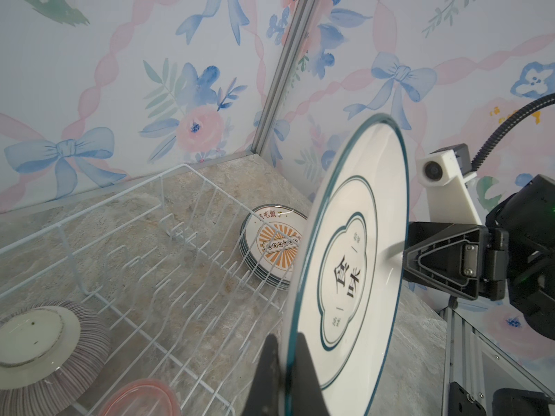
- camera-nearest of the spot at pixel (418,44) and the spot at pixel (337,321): the spot at pixel (337,321)
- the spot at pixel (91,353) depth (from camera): 25 centimetres
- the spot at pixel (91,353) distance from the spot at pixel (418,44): 72 centimetres
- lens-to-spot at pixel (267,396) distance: 6 centimetres
